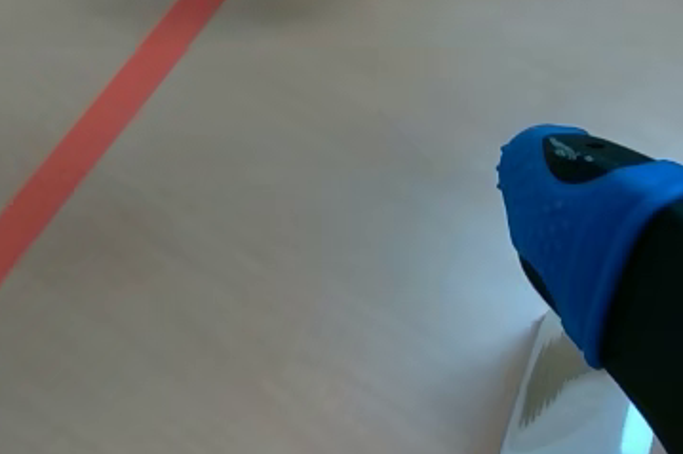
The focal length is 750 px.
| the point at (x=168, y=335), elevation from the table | 0 mm |
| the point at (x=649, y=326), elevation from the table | 192 mm |
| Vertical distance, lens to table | 282 mm |
